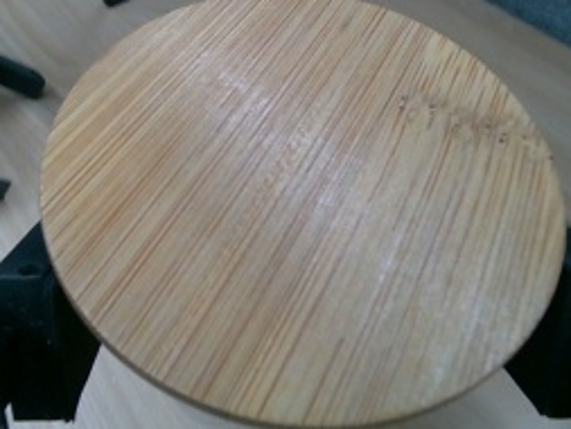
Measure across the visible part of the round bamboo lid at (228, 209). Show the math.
Physical size ≈ 7.6 cm
Endpoints: (41, 209), (563, 209)
Size in pixels = 563 - 41 = 522 px
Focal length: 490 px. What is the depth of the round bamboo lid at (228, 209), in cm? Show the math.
Distance = focal length × physical size / size in pixels = 490 × 7.6 / 522 = 7.1 cm
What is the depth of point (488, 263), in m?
0.067
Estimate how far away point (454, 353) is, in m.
0.060
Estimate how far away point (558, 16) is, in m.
1.498
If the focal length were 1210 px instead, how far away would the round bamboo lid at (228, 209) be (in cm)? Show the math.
Distance = focal length × physical size / size in pixels = 1210 × 7.6 / 522 = 17.6 cm
